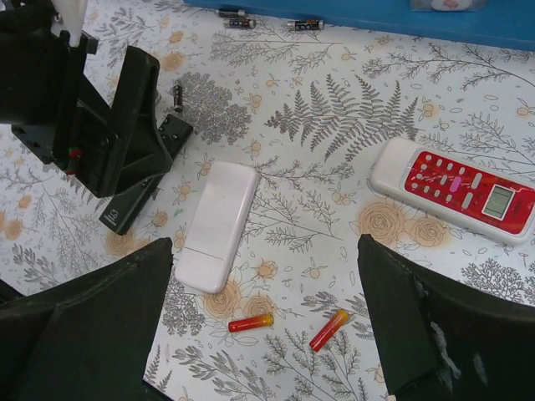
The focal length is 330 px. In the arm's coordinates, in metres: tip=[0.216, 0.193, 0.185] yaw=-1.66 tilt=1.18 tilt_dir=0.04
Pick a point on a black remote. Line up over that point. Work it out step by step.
Black remote: at (125, 206)
Going straight down, the gripper lands at: (321, 275)
Gap right in the picture ≈ -0.217 m
Gap up in the picture ≈ 0.080 m
Picture right, in the arm's axes = (cos(yaw), sin(yaw)) = (cos(-1.66), sin(-1.66)) = (-0.089, -0.996)
Picture up, in the arm's axes = (-sin(yaw), cos(yaw)) = (0.996, -0.089)
Move = gap right · picture right + gap up · picture up = -0.217 · (-0.089, -0.996) + 0.080 · (0.996, -0.089) = (0.099, 0.209) m
Goal = tip + move = (0.216, 0.193) + (0.099, 0.209) = (0.315, 0.402) m
Length of the move = √(0.099² + 0.209²) = 0.231 m
Lined up before the move (within 0.02 m)? 0.231 ≥ 0.02, so no
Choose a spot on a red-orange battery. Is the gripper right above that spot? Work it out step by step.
Red-orange battery: at (262, 321)
Going straight down, the gripper lands at: (321, 275)
Gap right in the picture ≈ -0.055 m
Gap up in the picture ≈ -0.041 m
Picture right, in the arm's axes = (cos(yaw), sin(yaw)) = (cos(-1.66), sin(-1.66)) = (-0.089, -0.996)
Picture up, in the arm's axes = (-sin(yaw), cos(yaw)) = (0.996, -0.089)
Move = gap right · picture right + gap up · picture up = -0.055 · (-0.089, -0.996) + (-0.041) · (0.996, -0.089) = (-0.036, 0.058) m
Goal = tip + move = (0.216, 0.193) + (-0.036, 0.058) = (0.180, 0.251) m
Length of the move = √((-0.036)² + 0.058²) = 0.068 m
Lined up (within 0.02 m)? 0.068 ≥ 0.02, so no
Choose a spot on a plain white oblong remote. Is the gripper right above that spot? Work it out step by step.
Plain white oblong remote: at (203, 266)
Going straight down, the gripper lands at: (321, 275)
Gap right in the picture ≈ -0.113 m
Gap up in the picture ≈ 0.009 m
Picture right, in the arm's axes = (cos(yaw), sin(yaw)) = (cos(-1.66), sin(-1.66)) = (-0.089, -0.996)
Picture up, in the arm's axes = (-sin(yaw), cos(yaw)) = (0.996, -0.089)
Move = gap right · picture right + gap up · picture up = -0.113 · (-0.089, -0.996) + 0.009 · (0.996, -0.089) = (0.019, 0.112) m
Goal = tip + move = (0.216, 0.193) + (0.019, 0.112) = (0.235, 0.305) m
Length of the move = √(0.019² + 0.112²) = 0.114 m
Lined up (within 0.02 m)? 0.114 ≥ 0.02, so no
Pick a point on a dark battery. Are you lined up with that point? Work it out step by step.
Dark battery: at (311, 24)
Going straight down, the gripper lands at: (321, 275)
Gap right in the picture ≈ 0.004 m
Gap up in the picture ≈ 0.279 m
Picture right, in the arm's axes = (cos(yaw), sin(yaw)) = (cos(-1.66), sin(-1.66)) = (-0.089, -0.996)
Picture up, in the arm's axes = (-sin(yaw), cos(yaw)) = (0.996, -0.089)
Move = gap right · picture right + gap up · picture up = 0.004 · (-0.089, -0.996) + 0.279 · (0.996, -0.089) = (0.278, -0.029) m
Goal = tip + move = (0.216, 0.193) + (0.278, -0.029) = (0.494, 0.164) m
Length of the move = √(0.278² + (-0.029)²) = 0.280 m
Lined up (within 0.02 m)? 0.280 ≥ 0.02, so no
